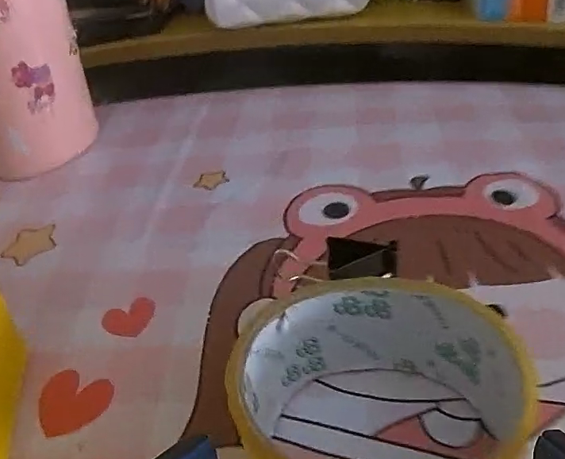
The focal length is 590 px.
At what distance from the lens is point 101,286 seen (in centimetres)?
27.3

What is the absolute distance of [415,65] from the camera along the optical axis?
45.3cm

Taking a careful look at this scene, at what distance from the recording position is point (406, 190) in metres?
0.305

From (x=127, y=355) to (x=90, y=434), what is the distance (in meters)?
0.040

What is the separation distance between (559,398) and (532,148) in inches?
7.31

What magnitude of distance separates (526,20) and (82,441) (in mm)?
408

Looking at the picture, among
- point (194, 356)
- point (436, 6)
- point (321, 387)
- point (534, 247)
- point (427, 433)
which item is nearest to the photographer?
point (427, 433)

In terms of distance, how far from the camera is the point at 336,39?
426 millimetres

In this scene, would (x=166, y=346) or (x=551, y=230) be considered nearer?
(x=166, y=346)

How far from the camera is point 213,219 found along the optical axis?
304mm

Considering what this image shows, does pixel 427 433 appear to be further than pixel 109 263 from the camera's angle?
No

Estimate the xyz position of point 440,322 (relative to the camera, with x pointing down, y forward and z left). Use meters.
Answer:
(0.030, 0.184, -0.051)

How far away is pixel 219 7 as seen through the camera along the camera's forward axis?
0.418 metres

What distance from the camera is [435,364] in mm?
196

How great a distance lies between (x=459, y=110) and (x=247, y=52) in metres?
0.189

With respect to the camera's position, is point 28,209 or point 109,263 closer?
point 109,263

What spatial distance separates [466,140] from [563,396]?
192mm

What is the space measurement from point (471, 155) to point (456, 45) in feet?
0.519

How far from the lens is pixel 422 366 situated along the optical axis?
0.655 feet

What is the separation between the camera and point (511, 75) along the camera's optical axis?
43.8 cm

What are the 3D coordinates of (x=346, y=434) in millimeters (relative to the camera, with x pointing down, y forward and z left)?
(69, 190, -21)

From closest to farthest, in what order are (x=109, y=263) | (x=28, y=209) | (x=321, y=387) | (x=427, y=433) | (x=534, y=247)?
(x=427, y=433) → (x=321, y=387) → (x=534, y=247) → (x=109, y=263) → (x=28, y=209)

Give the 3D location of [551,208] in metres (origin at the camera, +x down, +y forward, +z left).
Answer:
(-0.013, 0.279, -0.135)
